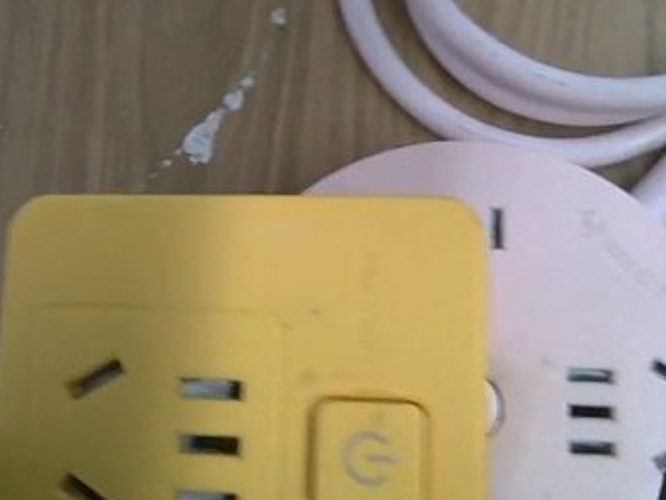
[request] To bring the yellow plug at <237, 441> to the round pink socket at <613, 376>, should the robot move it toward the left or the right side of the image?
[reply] right
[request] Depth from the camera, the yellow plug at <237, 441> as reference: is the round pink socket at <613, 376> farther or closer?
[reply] farther
